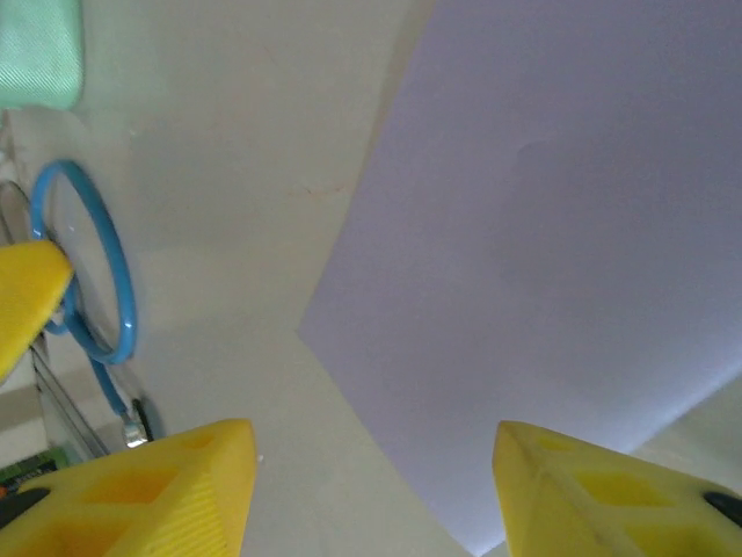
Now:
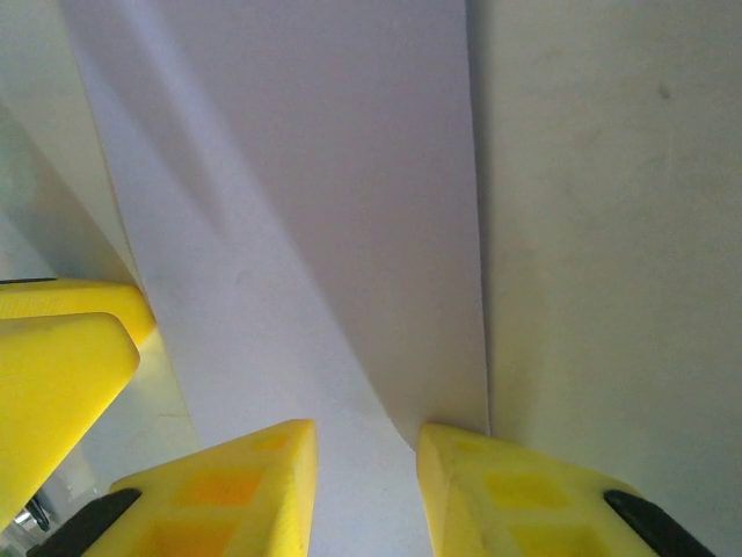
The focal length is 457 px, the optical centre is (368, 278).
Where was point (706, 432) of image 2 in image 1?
out of view
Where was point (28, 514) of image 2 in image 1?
[142, 440]
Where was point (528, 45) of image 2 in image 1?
out of view
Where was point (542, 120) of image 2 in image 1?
out of view
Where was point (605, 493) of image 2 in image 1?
on the gripper
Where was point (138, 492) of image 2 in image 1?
on the gripper
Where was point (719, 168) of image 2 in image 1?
out of view
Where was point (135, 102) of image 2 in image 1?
out of view
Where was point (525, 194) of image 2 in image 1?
out of view
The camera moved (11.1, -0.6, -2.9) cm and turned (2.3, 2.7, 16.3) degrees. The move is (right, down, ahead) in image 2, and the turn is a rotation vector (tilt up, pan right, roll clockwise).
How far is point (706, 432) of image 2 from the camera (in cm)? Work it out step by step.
Match in image 1: out of view, so can't triangulate
Depth ≈ 6.2 cm
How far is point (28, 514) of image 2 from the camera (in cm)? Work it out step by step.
Match in image 1: (142, 440)
Lens distortion: small
Without the rotation = (142, 440) rotated by (-2.3, -2.7, -16.3) degrees = (171, 527)
Shift in x = 171 - 28 = 143 px
Pixels from centre = 171 - 368 = -197 px
Depth = (focal length · move right - pixels from centre · move ahead) / shift = (457 · 11.1 - (-197) · (-2.9)) / 143 = (5072.7 - 571.3) / 143 = 4501.4 / 143 = 31.5 cm
